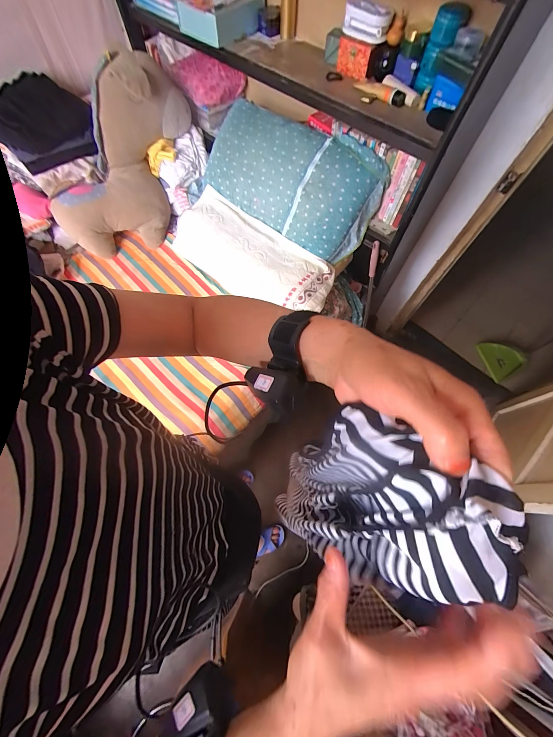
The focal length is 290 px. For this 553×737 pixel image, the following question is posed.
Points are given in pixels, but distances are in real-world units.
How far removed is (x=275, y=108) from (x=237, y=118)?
21.1 centimetres

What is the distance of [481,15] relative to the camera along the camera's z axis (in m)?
0.67

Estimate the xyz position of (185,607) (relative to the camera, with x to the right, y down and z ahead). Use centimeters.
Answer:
(-12.6, 33.1, 40.1)

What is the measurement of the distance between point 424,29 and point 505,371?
155.3cm

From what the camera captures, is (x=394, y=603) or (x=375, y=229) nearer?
(x=394, y=603)

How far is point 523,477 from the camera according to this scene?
36.56 inches

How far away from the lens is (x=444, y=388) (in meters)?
0.18

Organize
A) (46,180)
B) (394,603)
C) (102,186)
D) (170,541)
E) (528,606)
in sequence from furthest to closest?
(102,186) > (46,180) > (528,606) > (170,541) > (394,603)

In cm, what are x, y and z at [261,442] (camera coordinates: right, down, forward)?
(-7.2, 36.5, 142.1)

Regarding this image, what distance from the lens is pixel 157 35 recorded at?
3.428 ft

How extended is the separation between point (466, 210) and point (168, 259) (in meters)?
1.11

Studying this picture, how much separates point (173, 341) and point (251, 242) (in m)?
0.87

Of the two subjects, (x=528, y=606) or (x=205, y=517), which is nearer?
(x=205, y=517)

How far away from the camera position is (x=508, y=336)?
178.6 centimetres

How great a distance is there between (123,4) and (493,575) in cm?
173.7

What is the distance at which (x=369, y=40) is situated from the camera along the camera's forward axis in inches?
31.65

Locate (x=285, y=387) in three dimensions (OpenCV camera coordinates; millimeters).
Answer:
(7, 16, 251)

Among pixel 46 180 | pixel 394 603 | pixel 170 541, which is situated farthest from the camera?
pixel 46 180

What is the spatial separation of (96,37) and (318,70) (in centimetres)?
82.8

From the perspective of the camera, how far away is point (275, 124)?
0.98m

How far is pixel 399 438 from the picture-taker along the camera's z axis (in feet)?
0.59

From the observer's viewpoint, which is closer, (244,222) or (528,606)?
(528,606)

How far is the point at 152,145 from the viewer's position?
110.0 cm
